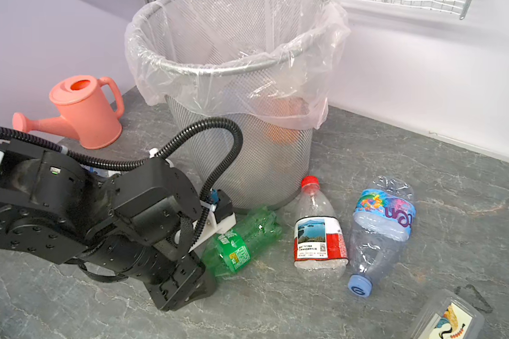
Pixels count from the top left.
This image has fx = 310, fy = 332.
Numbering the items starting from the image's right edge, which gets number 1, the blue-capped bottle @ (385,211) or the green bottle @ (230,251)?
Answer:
the blue-capped bottle
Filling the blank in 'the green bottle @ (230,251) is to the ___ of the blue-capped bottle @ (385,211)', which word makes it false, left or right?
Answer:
right
